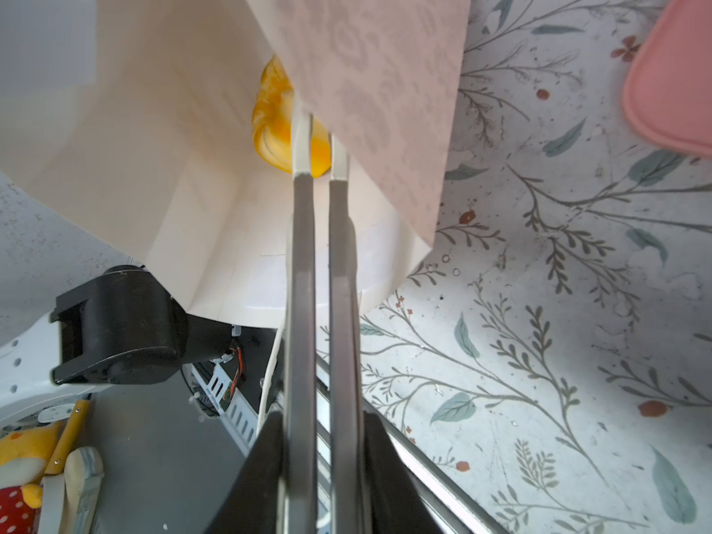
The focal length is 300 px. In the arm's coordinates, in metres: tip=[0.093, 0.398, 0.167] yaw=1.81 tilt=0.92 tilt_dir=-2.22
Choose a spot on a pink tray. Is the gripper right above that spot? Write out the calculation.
Pink tray: pixel (673, 90)
Going straight down, the gripper lands at: (457, 372)
Error right in the image ≈ 0.121 m
Error up in the image ≈ 0.142 m
Image right, in the arm's axes = (cos(yaw), sin(yaw)) = (cos(1.81), sin(1.81)) = (-0.237, 0.972)
Image up, in the arm's axes = (-sin(yaw), cos(yaw)) = (-0.972, -0.237)
Move = error right × image right + error up × image up = 0.121 × (-0.237, 0.972) + 0.142 × (-0.972, -0.237) = (-0.167, 0.084) m
Target = tip + move = (0.093, 0.398) + (-0.167, 0.084) = (-0.074, 0.482) m
Distance to move = √((-0.167)² + 0.084²) = 0.187 m
Lined up (within 0.02 m)? 0.187 ≥ 0.02, so no
